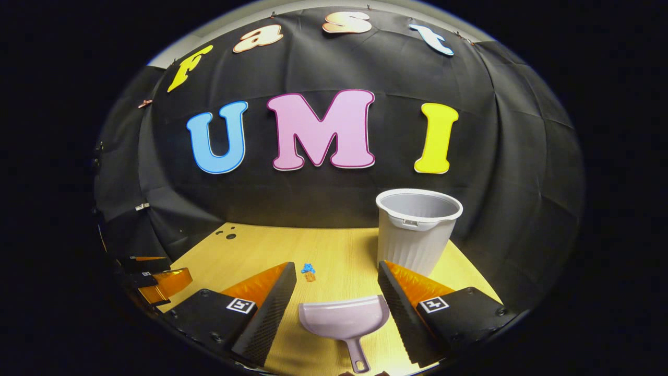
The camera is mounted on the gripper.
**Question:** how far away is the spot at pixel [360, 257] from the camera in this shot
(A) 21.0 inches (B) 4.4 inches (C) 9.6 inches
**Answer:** A

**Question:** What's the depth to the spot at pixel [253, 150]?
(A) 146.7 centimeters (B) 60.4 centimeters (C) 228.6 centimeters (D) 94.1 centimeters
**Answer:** B

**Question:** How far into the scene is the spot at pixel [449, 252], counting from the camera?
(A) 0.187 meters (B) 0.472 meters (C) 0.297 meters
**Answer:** B

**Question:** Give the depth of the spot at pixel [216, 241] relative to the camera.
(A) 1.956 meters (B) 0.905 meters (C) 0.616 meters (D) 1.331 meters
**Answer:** C

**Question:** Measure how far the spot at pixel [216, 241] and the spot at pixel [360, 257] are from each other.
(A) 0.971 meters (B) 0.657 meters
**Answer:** B

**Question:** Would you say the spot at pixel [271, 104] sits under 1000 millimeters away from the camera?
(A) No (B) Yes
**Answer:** B

